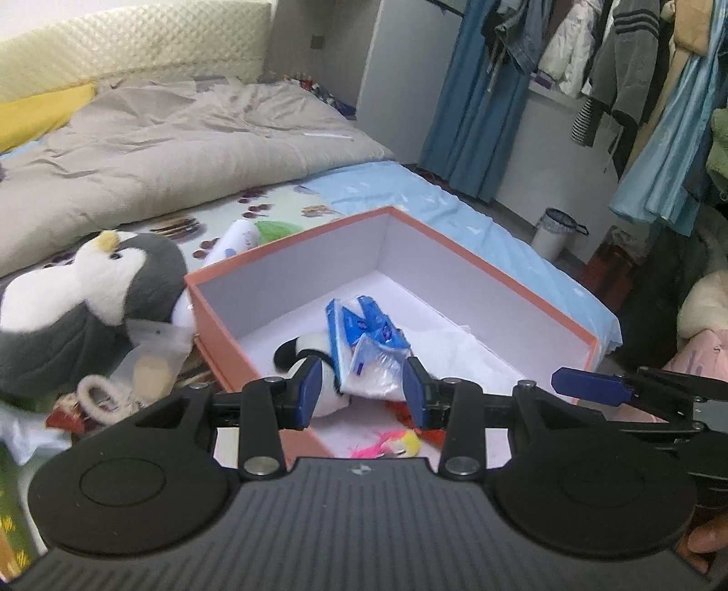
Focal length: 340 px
point <633, 158> distance from viewpoint: 0.834 m
point <470, 241> depth value: 0.690 m
Distance (point <226, 456>, point <178, 232>): 0.401 m
